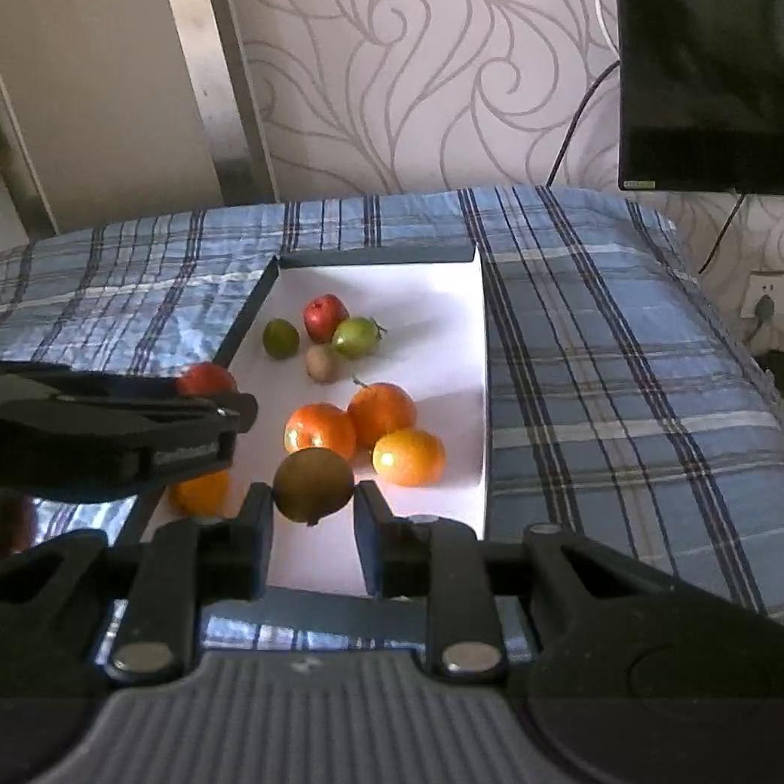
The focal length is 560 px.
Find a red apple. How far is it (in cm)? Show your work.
Position in the image: (327, 312)
Opposite edges: (307, 333), (340, 301)
Size in pixels = √((340 − 307)² + (333 − 301)²) = 46 px
Actual size ≈ 3.3 cm
Depth = focal length × actual size ÷ size in pixels = 560 × 3.3 ÷ 46 = 40.2 cm
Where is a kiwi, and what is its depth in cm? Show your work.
Position in the image: (314, 479)
Opposite edges: (293, 453), (330, 513)
Size in pixels = √((330 − 293)² + (513 − 453)²) = 70 px
Actual size ≈ 1.8 cm
Depth = focal length × actual size ÷ size in pixels = 560 × 1.8 ÷ 70 = 14.4 cm
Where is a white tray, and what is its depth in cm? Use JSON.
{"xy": [427, 305], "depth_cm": 43.1}
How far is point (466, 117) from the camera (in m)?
0.65
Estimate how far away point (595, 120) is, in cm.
61.0
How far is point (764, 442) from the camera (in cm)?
25.7
